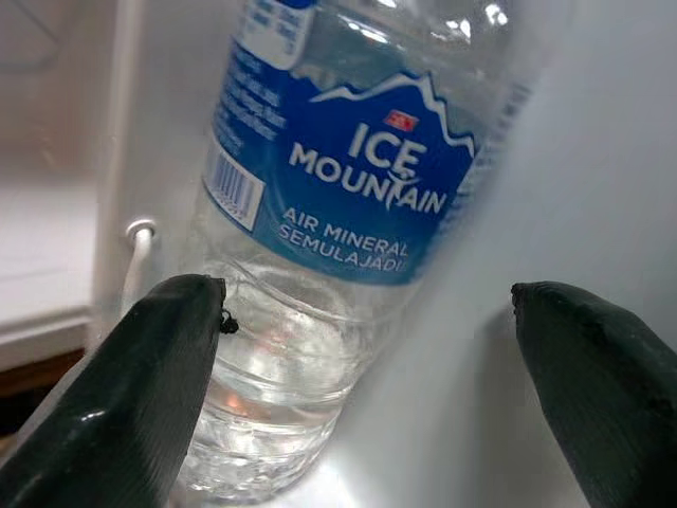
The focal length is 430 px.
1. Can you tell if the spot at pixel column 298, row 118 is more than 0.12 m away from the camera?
No.
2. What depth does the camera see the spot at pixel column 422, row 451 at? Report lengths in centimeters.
12.3 cm.
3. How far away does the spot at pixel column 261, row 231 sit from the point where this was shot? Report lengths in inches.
3.2 in.
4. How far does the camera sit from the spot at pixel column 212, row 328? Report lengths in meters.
0.085 m.
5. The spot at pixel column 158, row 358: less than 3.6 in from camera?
Yes.
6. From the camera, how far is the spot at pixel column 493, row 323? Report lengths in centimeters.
10.5 cm.
